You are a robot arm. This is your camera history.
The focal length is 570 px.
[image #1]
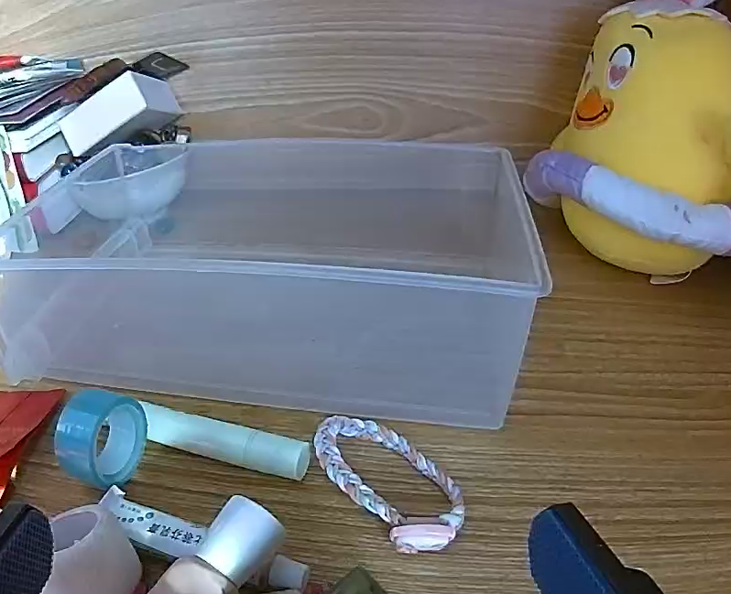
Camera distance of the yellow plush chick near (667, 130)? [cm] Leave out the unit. 27.0
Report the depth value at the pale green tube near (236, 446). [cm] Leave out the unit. 21.2
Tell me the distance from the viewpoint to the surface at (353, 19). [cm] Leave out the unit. 40.0
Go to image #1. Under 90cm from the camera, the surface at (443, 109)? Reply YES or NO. YES
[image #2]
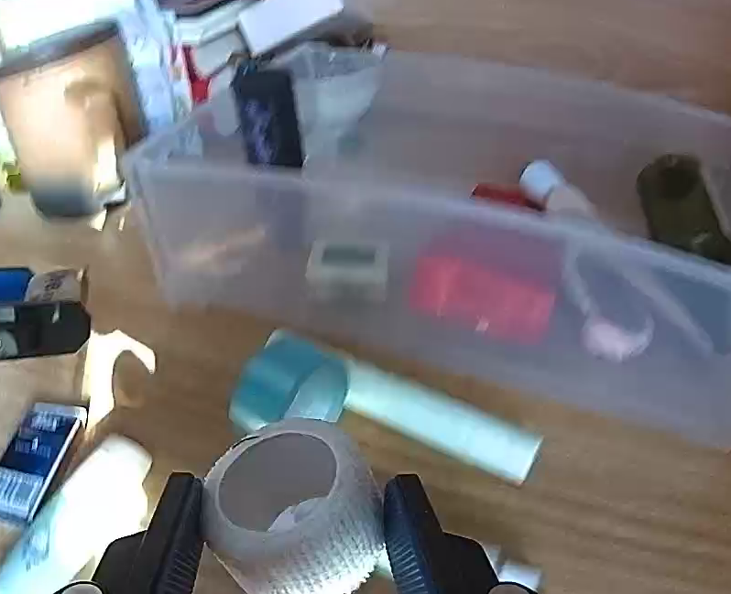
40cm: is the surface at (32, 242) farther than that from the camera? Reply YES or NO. NO
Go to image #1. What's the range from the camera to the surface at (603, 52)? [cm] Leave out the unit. 31.1
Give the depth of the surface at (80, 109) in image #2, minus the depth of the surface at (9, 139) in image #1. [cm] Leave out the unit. -6.7
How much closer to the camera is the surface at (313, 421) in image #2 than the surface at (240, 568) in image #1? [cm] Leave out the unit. 2.9
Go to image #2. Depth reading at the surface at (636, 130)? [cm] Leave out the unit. 26.8
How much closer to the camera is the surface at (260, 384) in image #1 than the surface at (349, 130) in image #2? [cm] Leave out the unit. 10.2
